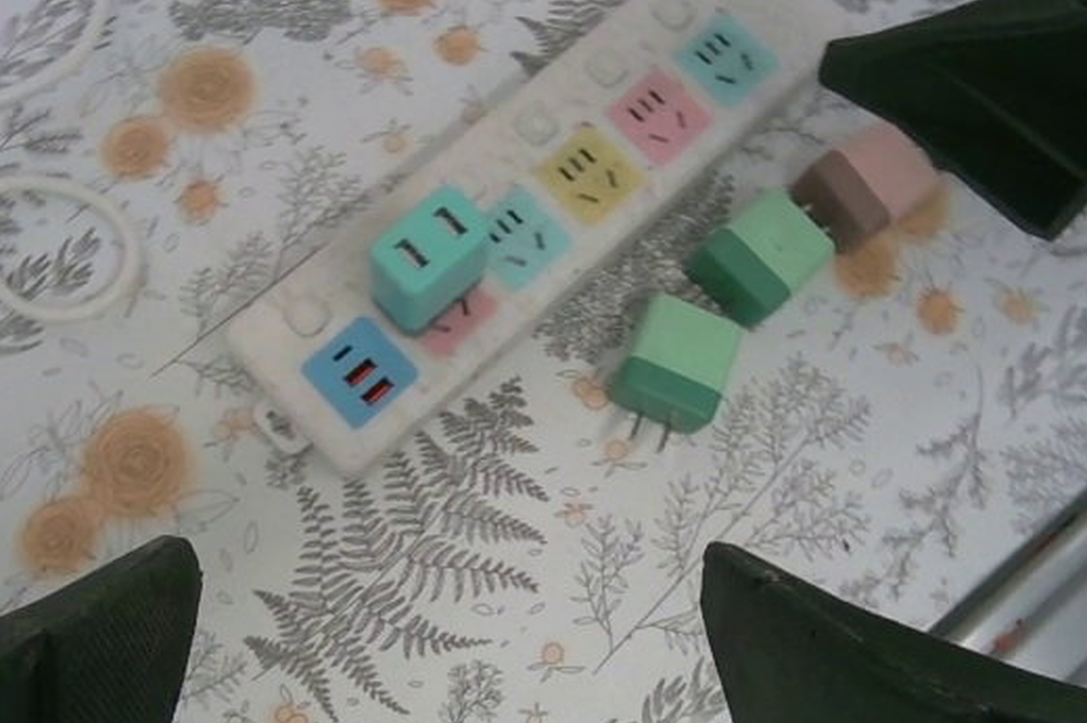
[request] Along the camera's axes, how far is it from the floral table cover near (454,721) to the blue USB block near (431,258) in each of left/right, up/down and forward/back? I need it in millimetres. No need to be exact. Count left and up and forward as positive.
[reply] +9, +174, -48
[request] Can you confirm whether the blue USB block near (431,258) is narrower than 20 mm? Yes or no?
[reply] no
